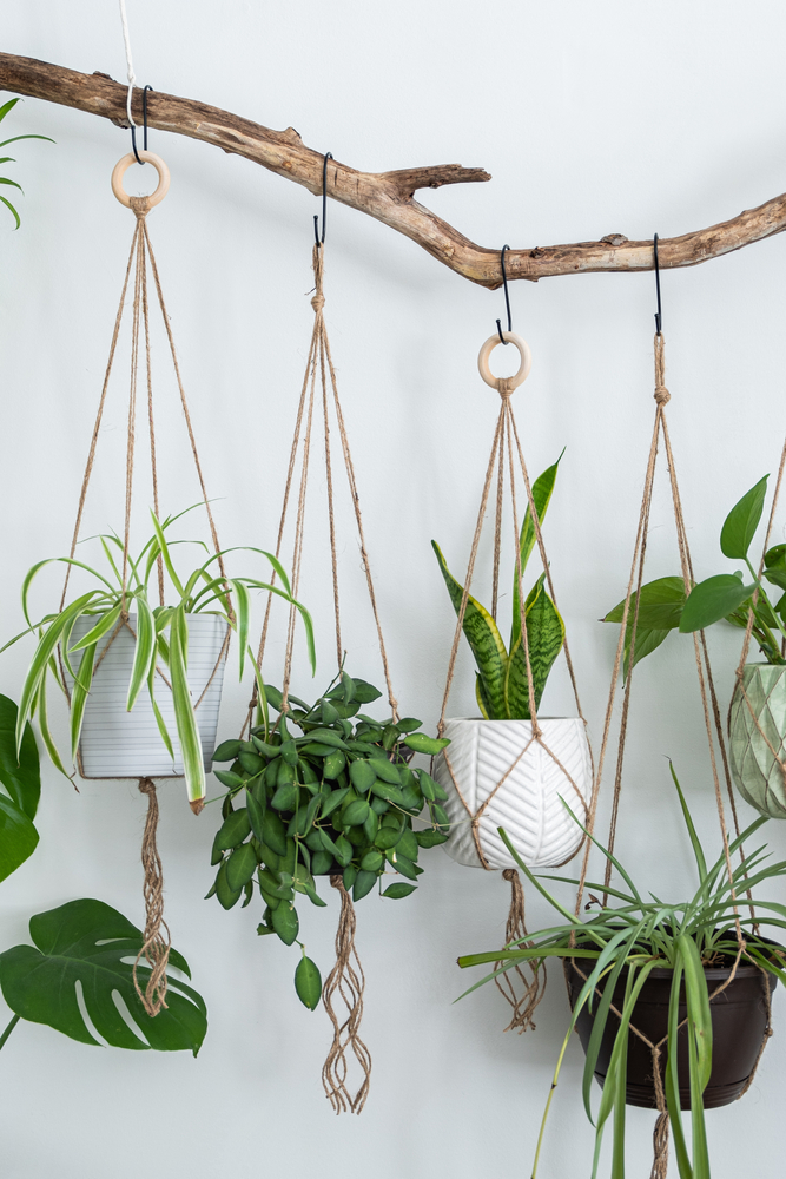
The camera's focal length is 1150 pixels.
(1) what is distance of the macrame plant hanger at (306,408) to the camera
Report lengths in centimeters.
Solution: 118.8
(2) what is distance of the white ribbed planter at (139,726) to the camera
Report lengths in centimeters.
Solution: 98.8
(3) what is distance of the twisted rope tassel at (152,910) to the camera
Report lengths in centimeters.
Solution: 103.4
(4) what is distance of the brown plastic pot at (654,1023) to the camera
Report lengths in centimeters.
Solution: 95.0
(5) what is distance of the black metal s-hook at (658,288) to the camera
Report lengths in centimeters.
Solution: 105.9
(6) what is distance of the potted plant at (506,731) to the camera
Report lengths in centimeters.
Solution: 101.4
